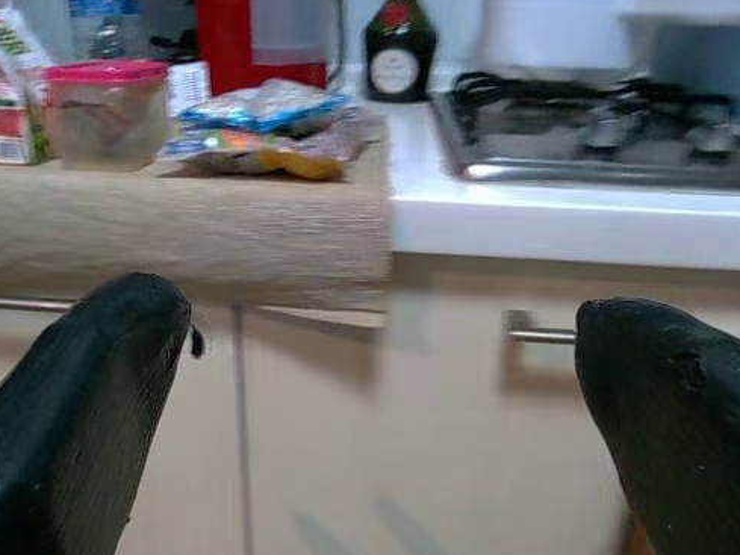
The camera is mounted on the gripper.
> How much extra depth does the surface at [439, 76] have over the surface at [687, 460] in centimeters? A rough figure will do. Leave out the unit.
75
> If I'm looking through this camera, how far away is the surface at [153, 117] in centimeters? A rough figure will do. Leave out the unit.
42
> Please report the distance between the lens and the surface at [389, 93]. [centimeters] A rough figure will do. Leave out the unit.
77
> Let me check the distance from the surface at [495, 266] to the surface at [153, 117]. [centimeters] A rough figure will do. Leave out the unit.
26
